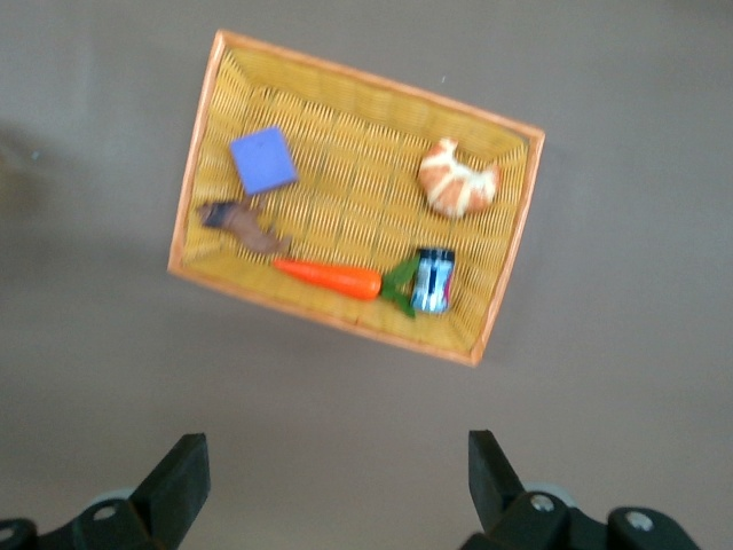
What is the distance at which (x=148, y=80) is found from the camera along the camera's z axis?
569mm

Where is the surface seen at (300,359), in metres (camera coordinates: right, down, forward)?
(-0.093, 0.111, 0.601)

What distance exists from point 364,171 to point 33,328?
1.643 feet

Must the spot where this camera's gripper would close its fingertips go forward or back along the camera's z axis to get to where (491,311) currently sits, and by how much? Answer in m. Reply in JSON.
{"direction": "forward", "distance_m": 0.368}

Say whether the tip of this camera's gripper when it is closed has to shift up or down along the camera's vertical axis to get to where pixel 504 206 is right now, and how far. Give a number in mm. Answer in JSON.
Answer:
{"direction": "up", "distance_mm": 145}

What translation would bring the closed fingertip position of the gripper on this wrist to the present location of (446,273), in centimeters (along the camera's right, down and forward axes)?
(10.5, -6.4, 37.6)

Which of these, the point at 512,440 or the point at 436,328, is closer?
the point at 436,328

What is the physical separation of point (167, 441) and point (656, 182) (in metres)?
0.744

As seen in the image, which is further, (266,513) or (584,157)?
(266,513)

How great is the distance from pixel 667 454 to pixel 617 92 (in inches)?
19.31

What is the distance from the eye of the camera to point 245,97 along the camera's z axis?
55.0 cm

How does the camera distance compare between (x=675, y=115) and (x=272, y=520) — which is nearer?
(x=675, y=115)

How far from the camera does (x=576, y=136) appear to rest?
56.5 cm

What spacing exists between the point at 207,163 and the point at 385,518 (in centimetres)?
53.0

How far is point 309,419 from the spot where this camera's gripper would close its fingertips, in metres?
0.471

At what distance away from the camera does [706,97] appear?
557 mm

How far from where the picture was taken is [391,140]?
56.8cm

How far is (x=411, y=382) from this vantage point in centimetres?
60.1

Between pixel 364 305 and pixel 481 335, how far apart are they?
148 millimetres

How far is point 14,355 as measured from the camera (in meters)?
0.607

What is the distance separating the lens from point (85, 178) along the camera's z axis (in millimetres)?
583

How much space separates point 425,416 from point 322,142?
39.0cm

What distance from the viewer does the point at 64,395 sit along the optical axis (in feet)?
2.005

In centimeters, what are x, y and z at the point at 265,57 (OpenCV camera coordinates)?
(-11.8, -25.0, 50.3)

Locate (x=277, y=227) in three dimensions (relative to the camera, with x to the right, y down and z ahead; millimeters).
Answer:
(-120, -65, 581)
